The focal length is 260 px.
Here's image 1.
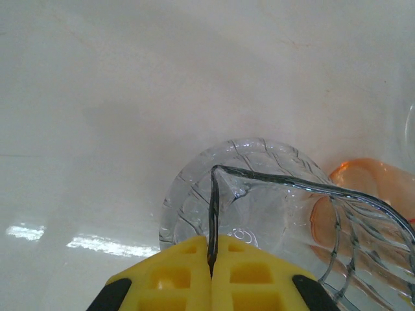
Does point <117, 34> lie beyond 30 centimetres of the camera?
no

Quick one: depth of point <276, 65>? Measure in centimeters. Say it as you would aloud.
twenty centimetres

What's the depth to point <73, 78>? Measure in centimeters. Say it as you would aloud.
fifteen centimetres

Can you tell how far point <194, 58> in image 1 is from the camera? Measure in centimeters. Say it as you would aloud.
seventeen centimetres

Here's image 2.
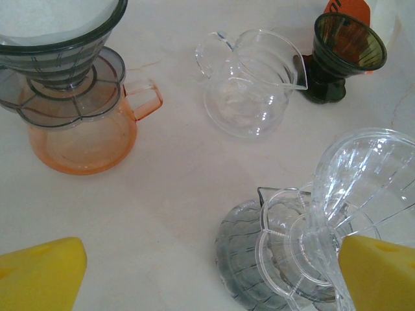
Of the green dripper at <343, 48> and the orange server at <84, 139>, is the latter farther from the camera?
no

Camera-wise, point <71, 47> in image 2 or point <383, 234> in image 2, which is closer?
point <71, 47> in image 2

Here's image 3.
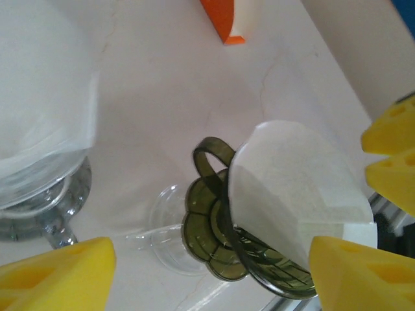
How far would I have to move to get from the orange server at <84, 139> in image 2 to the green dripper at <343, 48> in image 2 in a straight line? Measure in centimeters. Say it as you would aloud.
thirty-seven centimetres

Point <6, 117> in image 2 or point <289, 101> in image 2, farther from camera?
point <289, 101> in image 2

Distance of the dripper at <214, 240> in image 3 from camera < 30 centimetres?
yes

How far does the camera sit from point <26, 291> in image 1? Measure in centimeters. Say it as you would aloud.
sixteen centimetres

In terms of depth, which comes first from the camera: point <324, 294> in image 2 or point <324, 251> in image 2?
point <324, 251> in image 2

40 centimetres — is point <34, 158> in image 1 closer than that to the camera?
yes

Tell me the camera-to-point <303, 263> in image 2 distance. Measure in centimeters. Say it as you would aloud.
seventeen centimetres

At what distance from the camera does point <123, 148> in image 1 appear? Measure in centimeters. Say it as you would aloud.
seventeen centimetres

